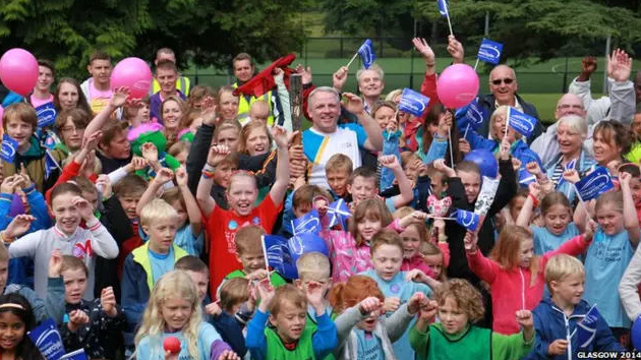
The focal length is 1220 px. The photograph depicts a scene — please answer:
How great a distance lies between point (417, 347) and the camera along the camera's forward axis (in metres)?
7.18

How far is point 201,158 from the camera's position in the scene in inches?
348

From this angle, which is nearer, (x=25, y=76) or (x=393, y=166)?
(x=393, y=166)

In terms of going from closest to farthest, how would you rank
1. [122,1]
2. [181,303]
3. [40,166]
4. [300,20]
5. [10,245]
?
1. [181,303]
2. [10,245]
3. [40,166]
4. [122,1]
5. [300,20]

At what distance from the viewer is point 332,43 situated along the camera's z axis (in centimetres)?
4944

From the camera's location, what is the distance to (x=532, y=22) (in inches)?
816

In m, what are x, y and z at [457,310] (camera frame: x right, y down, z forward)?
(0.80, 0.76, 7.12)

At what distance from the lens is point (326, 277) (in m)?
7.23

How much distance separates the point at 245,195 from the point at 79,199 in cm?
116

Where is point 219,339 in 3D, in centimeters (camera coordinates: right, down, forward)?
(-55, 87, 666)

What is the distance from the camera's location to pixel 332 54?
1903 inches

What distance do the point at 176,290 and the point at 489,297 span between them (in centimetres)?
271

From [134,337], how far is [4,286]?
834 mm

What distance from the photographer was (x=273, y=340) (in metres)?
6.78

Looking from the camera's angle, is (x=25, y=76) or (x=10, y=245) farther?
(x=25, y=76)

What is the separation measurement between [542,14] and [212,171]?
14.2m

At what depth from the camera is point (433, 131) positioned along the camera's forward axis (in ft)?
33.8

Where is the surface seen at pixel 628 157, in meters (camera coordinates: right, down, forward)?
(2.55, -0.19, 10.15)

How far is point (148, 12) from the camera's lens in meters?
19.7

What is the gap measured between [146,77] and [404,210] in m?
3.15

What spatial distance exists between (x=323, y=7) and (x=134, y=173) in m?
39.9

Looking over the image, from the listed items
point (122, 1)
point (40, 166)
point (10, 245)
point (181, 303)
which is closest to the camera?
point (181, 303)

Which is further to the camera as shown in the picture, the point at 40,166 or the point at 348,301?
the point at 40,166
